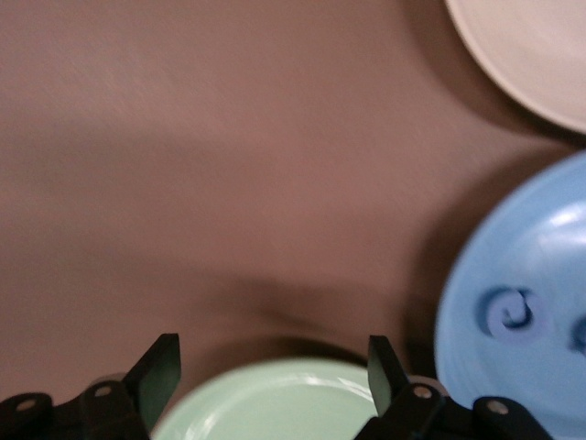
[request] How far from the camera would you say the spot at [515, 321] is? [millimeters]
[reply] 195 mm
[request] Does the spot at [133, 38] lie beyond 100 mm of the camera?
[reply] Yep
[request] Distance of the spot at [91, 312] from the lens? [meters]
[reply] 0.217 m
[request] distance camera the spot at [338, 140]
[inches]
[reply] 7.6 in
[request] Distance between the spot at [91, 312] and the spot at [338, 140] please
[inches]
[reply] 7.1 in
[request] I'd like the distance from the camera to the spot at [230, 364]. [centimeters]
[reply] 21.8 cm
